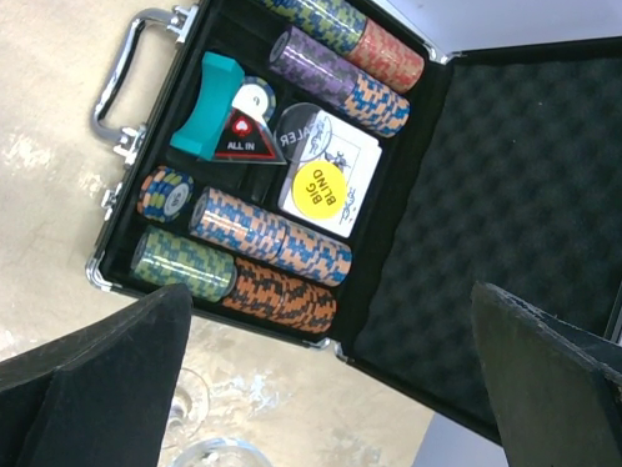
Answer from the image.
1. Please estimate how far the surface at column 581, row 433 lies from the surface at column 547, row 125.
Approximately 34.1 centimetres.
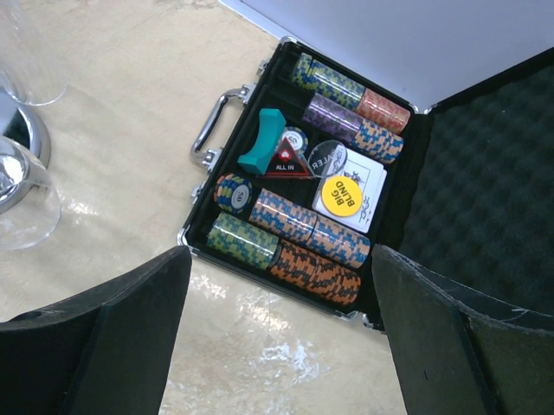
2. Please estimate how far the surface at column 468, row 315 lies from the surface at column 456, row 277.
Approximately 26.4 centimetres.
